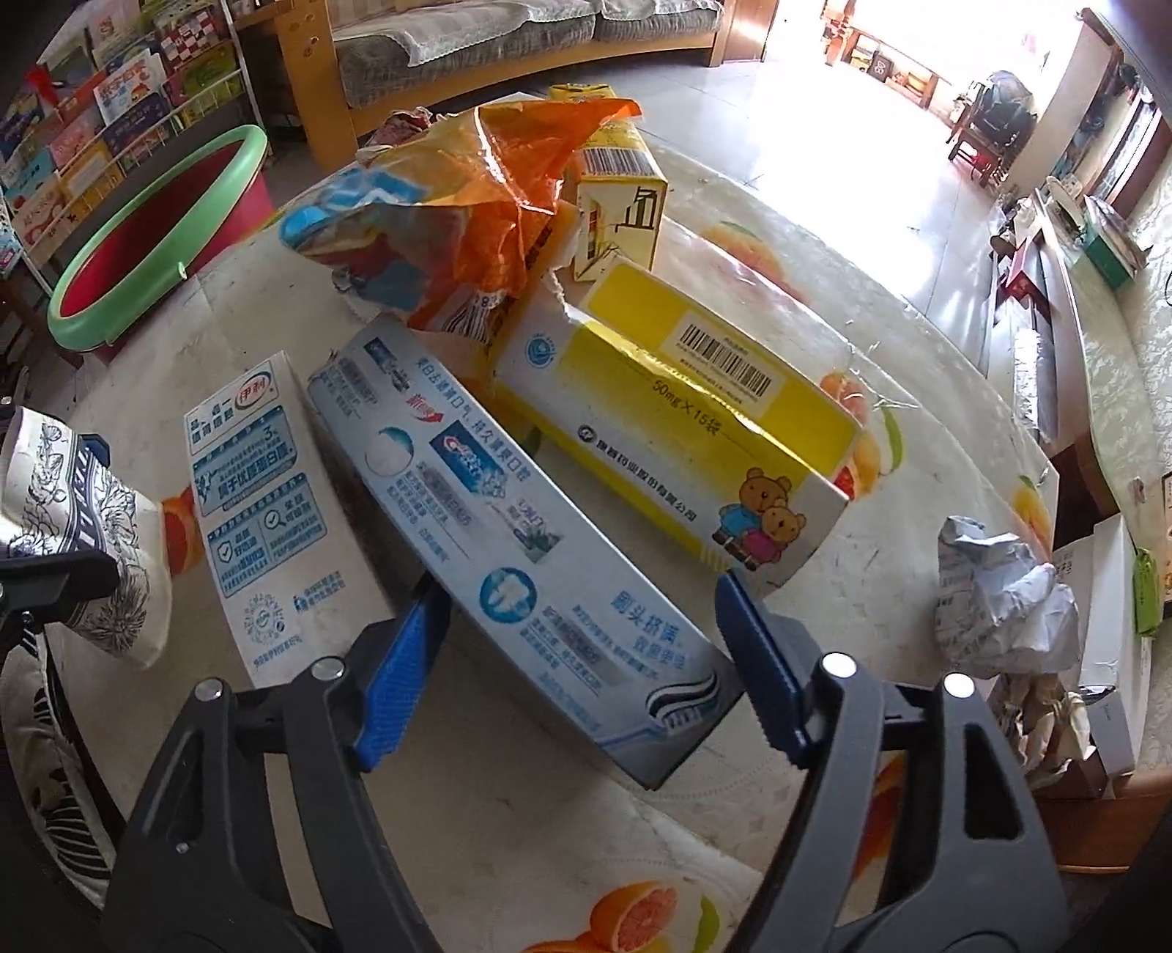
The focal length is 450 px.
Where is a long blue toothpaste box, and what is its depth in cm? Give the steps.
Location: (563, 603)
Edges: (461, 605), (569, 500)
Span in the image = √((569 - 461)² + (605 - 500)²) = 151 px
True span ≈ 3.6 cm
Distance = focal length × true span / span in the image = 450 × 3.6 / 151 = 10.7 cm
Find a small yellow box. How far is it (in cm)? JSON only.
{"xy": [616, 183], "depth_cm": 15.2}
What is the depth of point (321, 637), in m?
0.10
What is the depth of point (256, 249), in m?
0.21
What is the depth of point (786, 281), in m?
0.21
